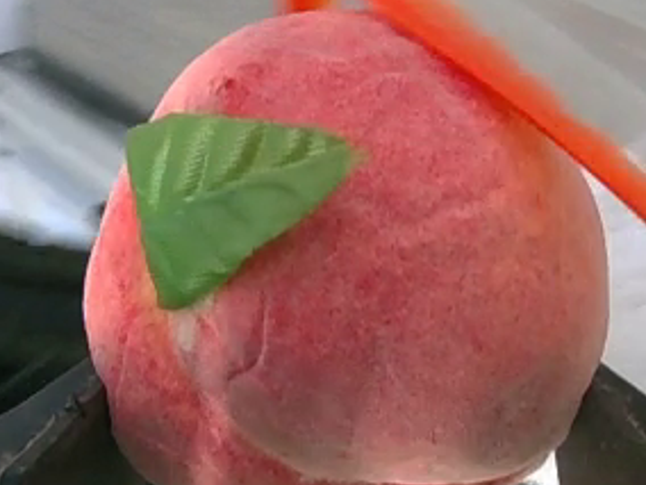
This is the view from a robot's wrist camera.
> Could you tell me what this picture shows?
It shows a close-up of a pinkish-red peach with a green leaf on its front, with dark gripper-like parts at the lower sides and a bright orange strip near the top right.
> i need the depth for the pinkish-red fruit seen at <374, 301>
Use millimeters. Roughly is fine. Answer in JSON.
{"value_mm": 101}
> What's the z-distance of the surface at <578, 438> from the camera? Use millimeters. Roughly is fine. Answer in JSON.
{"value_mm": 125}
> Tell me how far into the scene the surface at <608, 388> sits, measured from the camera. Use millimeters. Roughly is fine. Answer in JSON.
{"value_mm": 117}
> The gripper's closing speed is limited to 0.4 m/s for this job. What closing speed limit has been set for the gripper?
The gripper's closing speed is limited to 0.4 m/s.
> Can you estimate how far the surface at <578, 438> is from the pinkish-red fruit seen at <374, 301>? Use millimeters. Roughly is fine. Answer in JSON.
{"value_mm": 44}
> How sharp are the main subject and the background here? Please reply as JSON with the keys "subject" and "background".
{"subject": "fairly clear but slightly soft", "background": "blurry"}
